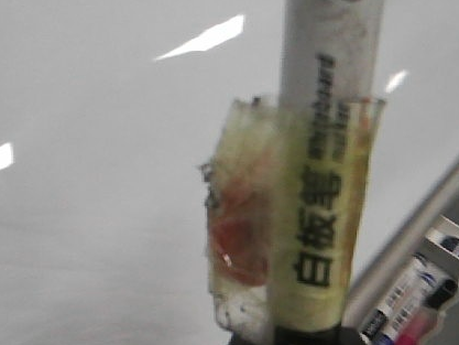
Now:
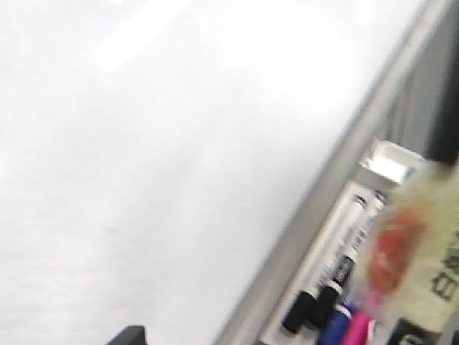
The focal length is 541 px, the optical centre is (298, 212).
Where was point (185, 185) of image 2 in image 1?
hidden
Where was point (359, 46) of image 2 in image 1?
[454, 118]
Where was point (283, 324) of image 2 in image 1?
out of view
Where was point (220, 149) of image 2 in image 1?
hidden
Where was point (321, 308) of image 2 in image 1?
out of view
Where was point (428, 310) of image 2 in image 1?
moved
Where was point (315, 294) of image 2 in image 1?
out of view
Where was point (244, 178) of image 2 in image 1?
hidden
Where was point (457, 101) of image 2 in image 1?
moved
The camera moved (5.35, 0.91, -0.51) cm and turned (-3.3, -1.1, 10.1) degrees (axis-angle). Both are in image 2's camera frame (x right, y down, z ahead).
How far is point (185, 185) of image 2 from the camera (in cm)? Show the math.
Same point in image 1: hidden, so can't triangulate
Depth ≈ 25.0 cm
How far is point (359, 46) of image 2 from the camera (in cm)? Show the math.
Same point in image 1: (454, 118)
Lens distortion: small
Without the rotation = (454, 118) rotated by (3.3, 1.1, -10.1) degrees = (445, 58)
Disparity in x = 445 - 359 = 86 px
Pixels from centre = 445 - 298 = 147 px
Depth = (focal length × move right - pixels from centre × move ahead) / disparity = (541 × 5.35 - 147 × (-0.51)) / 86 = (2894.35 - (-74.97)) / 86 = 2969.32 / 86 = 34.5 cm
